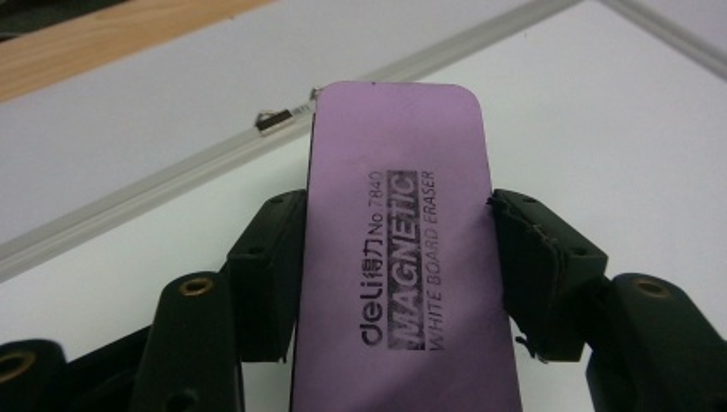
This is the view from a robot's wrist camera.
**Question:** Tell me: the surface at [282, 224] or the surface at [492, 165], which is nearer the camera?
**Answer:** surface at [282, 224]

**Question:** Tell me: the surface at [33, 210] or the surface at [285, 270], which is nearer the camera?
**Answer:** surface at [285, 270]

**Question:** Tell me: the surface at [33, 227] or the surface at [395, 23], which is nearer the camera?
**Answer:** surface at [33, 227]

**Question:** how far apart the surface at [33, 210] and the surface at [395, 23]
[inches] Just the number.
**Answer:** 9.0

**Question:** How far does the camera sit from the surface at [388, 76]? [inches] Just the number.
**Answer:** 8.1

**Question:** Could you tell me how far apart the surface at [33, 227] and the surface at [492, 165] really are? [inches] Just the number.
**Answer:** 8.7

